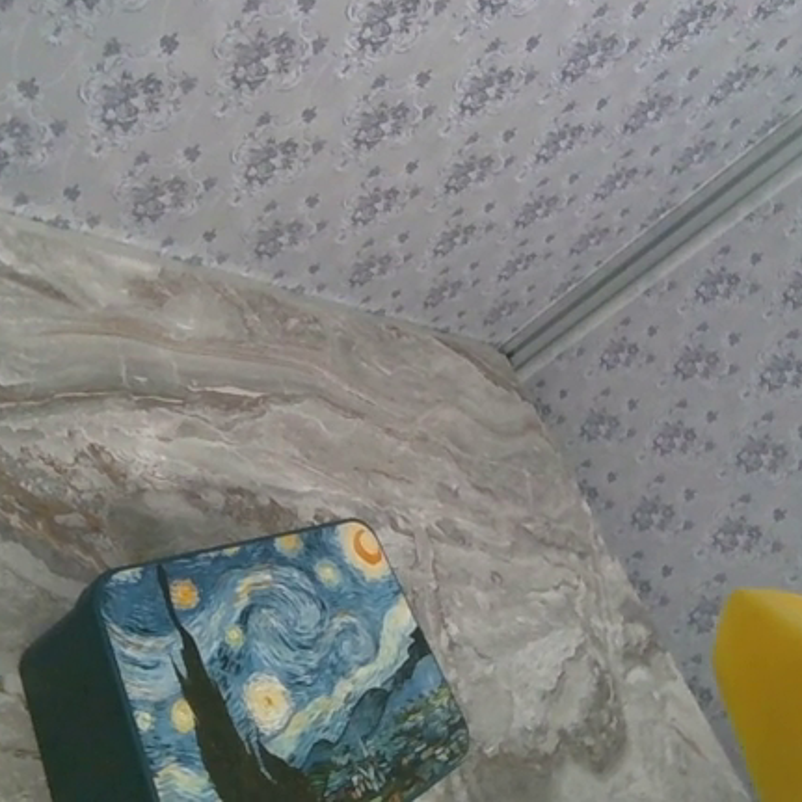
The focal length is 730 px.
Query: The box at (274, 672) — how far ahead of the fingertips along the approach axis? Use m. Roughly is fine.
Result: Approximately 0.15 m.
